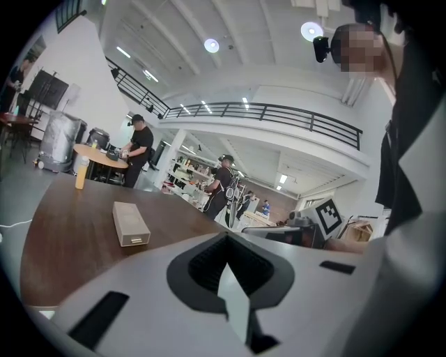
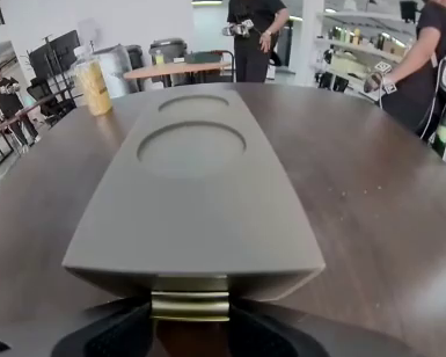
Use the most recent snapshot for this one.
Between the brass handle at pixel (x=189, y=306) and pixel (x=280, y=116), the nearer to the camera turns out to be the brass handle at pixel (x=189, y=306).
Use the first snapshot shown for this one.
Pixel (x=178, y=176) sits ten feet from the camera.
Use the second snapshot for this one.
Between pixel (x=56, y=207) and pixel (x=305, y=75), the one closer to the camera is pixel (x=56, y=207).
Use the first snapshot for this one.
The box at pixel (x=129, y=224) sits one foot from the camera.
